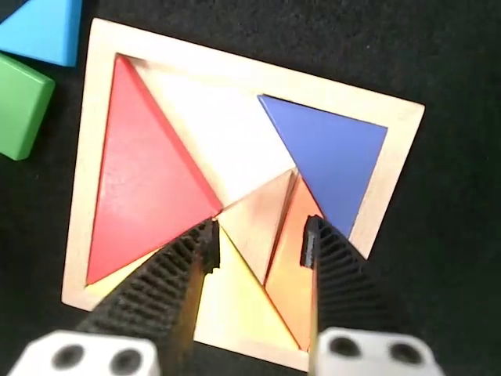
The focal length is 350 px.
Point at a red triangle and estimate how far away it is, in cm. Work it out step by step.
Pixel: (141, 181)
Endpoints: (100, 169), (209, 184)
Span in pixels = √((209 − 100)² + (184 − 169)²) = 110 px
Actual span ≈ 4.4 cm
Depth = focal length × actual span ÷ span in pixels = 350 × 4.4 ÷ 110 = 14.0 cm
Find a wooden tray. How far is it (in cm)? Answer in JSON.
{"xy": [90, 157], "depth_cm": 14.2}
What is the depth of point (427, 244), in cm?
14.8
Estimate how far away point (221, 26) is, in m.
0.13
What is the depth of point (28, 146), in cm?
14.6
